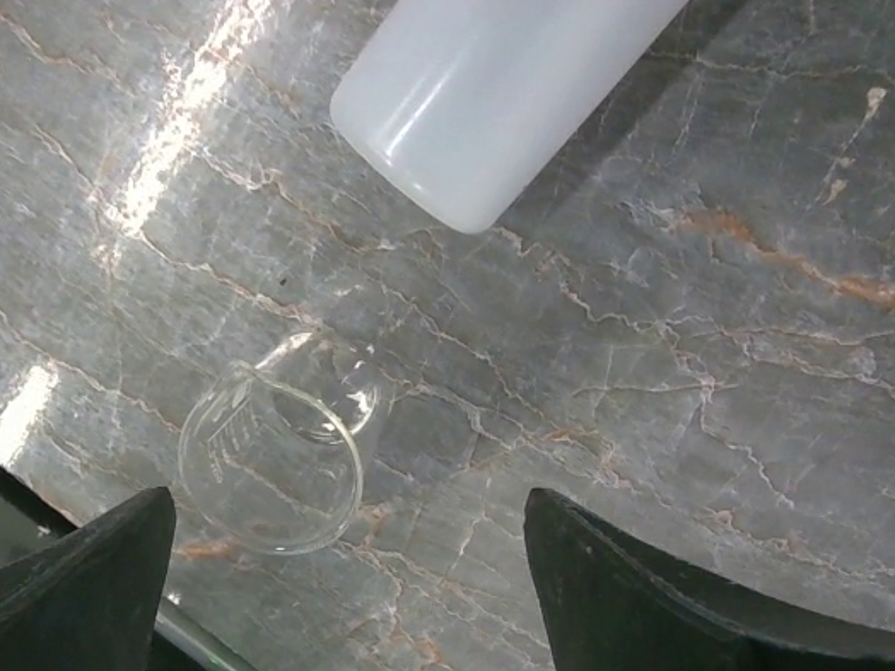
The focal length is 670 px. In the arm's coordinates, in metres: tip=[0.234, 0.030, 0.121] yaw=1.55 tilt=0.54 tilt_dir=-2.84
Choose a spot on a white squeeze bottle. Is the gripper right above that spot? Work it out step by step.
White squeeze bottle: pixel (463, 94)
Going straight down, the gripper lands at: (404, 363)
Gap right in the picture ~ 0.020 m
Gap up in the picture ~ 0.086 m
Picture right, in the arm's axes = (cos(yaw), sin(yaw)) = (cos(1.55), sin(1.55)) = (0.021, 1.000)
Picture up, in the arm's axes = (-sin(yaw), cos(yaw)) = (-1.000, 0.021)
Move = gap right * picture right + gap up * picture up = 0.020 * (0.021, 1.000) + 0.086 * (-1.000, 0.021) = (-0.086, 0.022) m
Target = tip + move = (0.234, 0.030) + (-0.086, 0.022) = (0.148, 0.052) m
Length of the move = sqrt((-0.086)**2 + 0.022**2) = 0.089 m
Lined up (within 0.02 m)? 0.089 >= 0.02, so no
